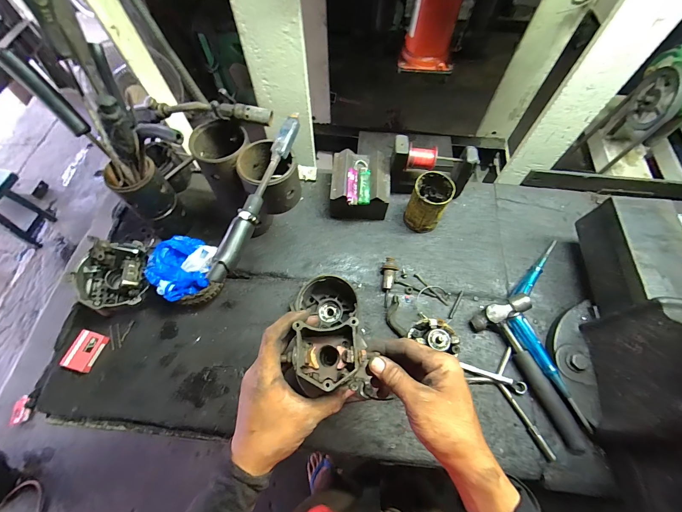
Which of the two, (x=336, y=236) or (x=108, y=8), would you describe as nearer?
(x=108, y=8)

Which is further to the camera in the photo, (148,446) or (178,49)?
(178,49)

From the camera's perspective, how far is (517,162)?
2.733 feet

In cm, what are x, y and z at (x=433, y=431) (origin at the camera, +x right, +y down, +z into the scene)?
(8.2, 15.5, 27.0)

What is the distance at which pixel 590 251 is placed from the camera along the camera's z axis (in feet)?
1.900

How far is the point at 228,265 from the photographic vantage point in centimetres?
37.8

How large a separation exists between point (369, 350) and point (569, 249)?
23.71 inches

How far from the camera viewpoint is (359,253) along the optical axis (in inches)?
25.64

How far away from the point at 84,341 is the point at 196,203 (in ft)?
1.121

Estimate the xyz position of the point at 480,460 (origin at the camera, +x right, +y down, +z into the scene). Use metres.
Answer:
(0.121, 0.178, 0.266)

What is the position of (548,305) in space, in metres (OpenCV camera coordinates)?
(0.412, 0.099, 0.604)

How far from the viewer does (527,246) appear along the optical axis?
67.0 cm

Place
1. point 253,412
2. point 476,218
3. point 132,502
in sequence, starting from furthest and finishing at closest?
point 132,502, point 476,218, point 253,412

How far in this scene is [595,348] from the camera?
0.516 metres

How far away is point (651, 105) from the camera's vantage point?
731mm

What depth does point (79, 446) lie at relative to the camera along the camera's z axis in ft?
3.965

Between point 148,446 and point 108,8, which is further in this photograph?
point 148,446

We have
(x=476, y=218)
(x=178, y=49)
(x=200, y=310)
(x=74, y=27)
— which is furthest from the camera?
(x=178, y=49)

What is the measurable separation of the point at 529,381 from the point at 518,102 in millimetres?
888

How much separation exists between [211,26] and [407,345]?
2506 millimetres

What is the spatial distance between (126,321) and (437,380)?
587mm

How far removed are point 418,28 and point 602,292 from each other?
646 millimetres

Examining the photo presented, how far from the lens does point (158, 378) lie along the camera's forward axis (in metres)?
0.555
